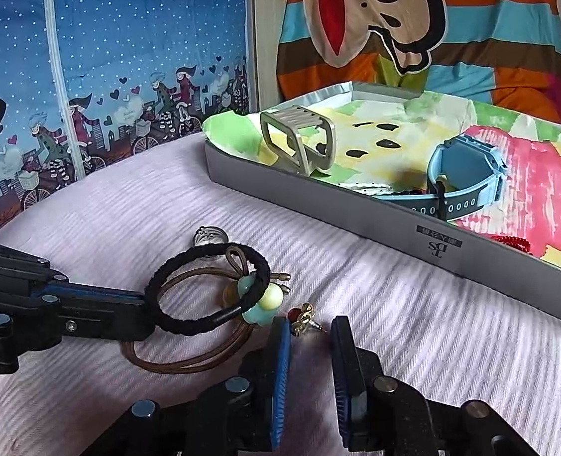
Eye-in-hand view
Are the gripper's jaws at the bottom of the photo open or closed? The gripper's jaws are open.
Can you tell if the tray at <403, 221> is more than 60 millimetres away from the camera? yes
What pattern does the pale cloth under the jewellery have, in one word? Striped
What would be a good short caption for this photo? Robot gripper reaching for small jewellery
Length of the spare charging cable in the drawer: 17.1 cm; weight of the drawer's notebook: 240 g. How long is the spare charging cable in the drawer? 17.1 cm
